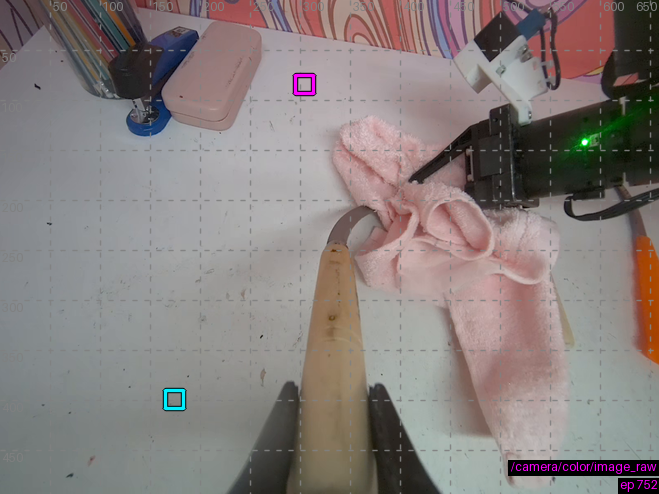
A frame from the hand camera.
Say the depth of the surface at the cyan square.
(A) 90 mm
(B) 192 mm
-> (B)
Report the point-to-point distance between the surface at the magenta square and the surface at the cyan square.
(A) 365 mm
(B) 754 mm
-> (A)
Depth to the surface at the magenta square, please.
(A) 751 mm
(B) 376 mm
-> (B)
